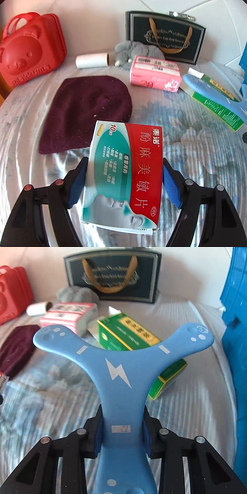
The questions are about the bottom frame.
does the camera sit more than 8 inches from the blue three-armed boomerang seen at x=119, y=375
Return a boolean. False
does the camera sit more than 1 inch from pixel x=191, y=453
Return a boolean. True
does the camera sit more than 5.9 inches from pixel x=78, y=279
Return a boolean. True
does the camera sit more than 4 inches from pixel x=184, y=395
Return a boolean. True
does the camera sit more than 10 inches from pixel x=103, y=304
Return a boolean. True
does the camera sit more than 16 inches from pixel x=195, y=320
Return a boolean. False
